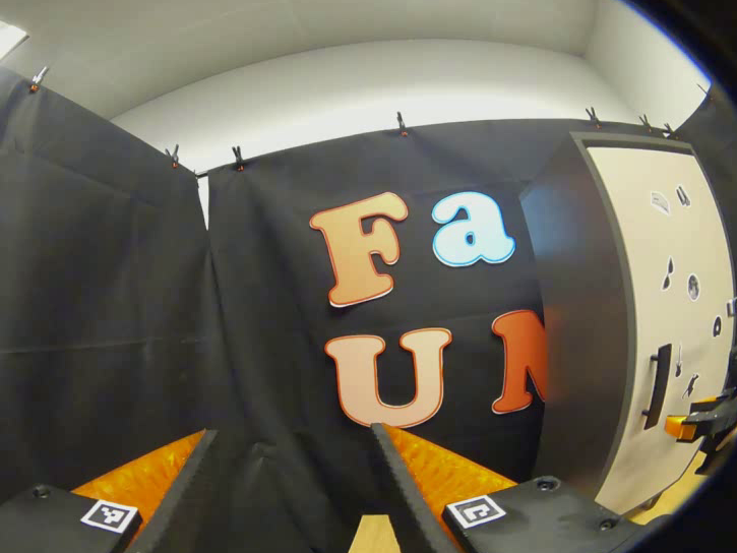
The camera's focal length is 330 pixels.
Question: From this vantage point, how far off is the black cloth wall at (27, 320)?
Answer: I'd estimate 27.1 cm.

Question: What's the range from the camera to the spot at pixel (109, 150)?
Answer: 50.5 cm or so.

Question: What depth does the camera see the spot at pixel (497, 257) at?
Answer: Roughly 85.0 cm from the viewpoint.

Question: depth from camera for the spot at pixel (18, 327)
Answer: Around 25.0 cm.

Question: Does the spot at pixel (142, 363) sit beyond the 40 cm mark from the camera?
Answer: yes

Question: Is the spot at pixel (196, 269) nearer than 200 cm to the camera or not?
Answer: yes

